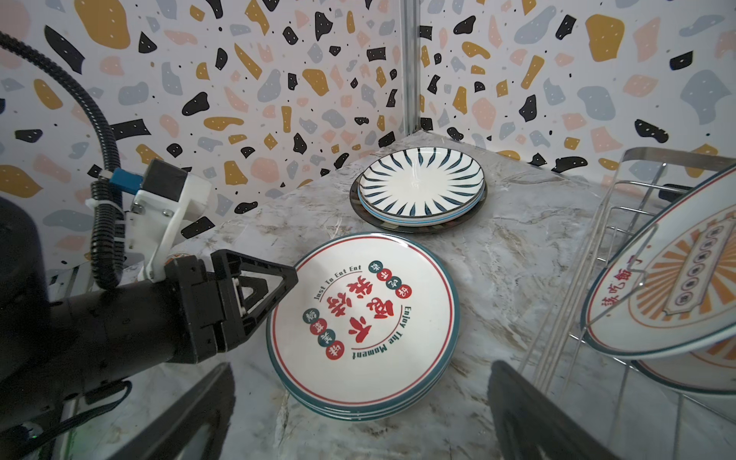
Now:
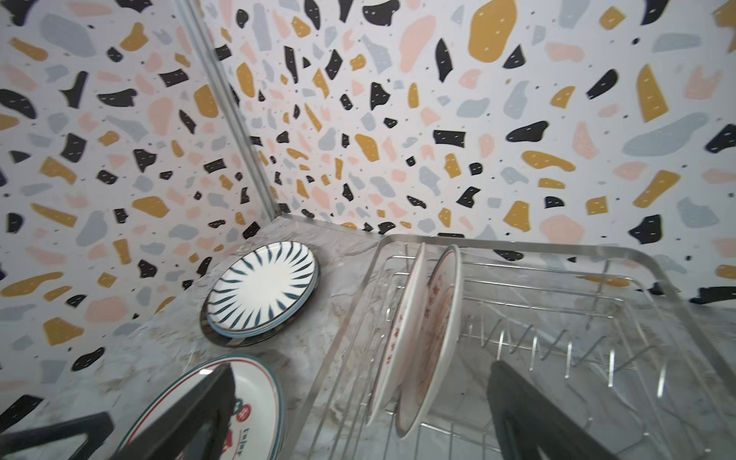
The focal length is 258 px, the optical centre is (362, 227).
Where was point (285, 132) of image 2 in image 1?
[472, 18]
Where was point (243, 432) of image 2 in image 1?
[404, 308]
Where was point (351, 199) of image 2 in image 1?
[530, 119]
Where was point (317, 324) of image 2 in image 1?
[477, 239]
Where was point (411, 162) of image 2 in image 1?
[680, 63]
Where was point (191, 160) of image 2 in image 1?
[358, 40]
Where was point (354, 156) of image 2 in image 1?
[569, 52]
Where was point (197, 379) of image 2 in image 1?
[359, 243]
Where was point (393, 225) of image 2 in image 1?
[584, 163]
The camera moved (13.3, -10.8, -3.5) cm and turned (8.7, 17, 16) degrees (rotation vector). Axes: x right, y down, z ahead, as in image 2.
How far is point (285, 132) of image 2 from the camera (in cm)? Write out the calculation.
Same point in image 1: (472, 18)
Lens distortion: small, but non-square pixels can throw off triangulation
Depth ≈ 60.9 cm
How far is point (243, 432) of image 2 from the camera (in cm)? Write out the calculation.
Same point in image 1: (404, 308)
Lens distortion: small, but non-square pixels can throw off triangulation
Depth ≈ 30.4 cm
